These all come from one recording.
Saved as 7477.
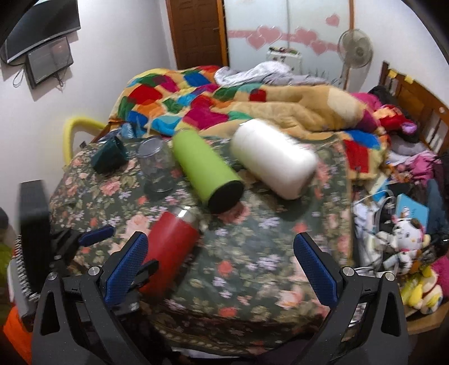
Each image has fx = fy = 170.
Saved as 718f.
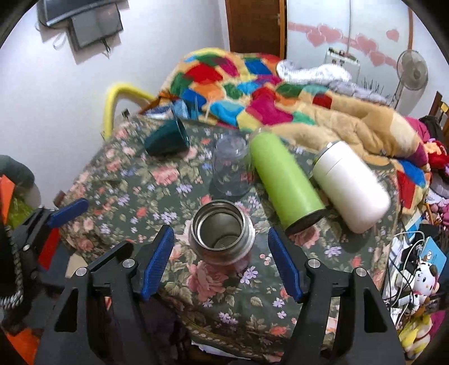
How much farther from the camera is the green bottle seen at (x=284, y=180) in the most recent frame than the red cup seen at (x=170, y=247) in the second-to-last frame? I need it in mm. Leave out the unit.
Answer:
36
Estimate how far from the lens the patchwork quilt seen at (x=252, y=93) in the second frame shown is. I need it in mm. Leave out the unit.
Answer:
675
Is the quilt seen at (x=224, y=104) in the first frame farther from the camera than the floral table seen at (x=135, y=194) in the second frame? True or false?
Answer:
true
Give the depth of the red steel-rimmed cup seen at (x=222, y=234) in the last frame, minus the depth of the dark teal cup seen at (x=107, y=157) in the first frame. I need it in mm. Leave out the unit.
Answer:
-182
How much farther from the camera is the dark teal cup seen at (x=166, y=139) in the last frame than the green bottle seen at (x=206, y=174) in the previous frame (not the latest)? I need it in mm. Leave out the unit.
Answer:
86
